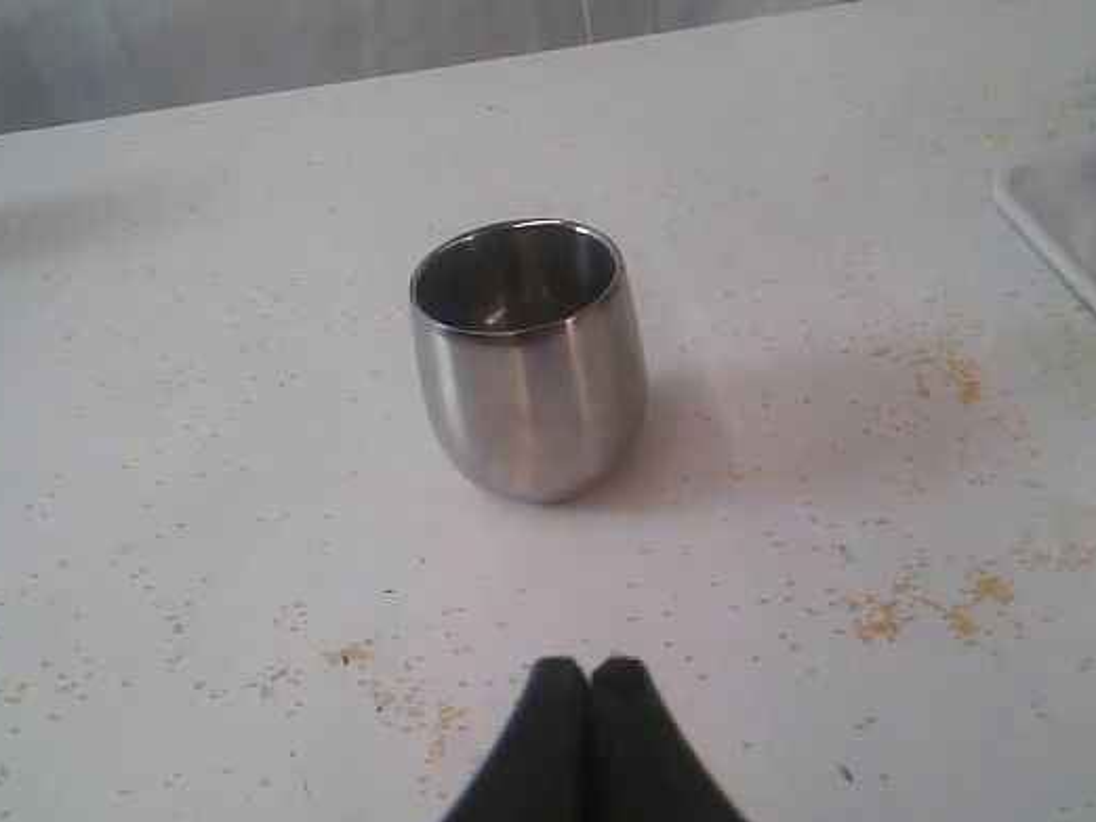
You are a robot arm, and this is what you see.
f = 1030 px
width across the small steel cup near [531, 366] (m) = 0.071
